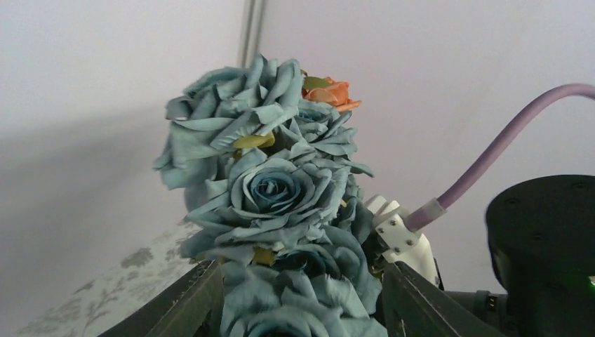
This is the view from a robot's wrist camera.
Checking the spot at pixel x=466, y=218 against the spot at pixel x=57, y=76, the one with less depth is the spot at pixel x=57, y=76.
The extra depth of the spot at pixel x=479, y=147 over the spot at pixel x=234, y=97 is 346 mm.
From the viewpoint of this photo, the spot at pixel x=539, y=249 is 121 mm away.
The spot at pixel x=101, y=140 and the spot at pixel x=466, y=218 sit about 611 mm from each other.
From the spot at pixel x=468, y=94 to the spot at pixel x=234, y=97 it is 450 mm.
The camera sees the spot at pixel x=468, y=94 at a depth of 476 mm.
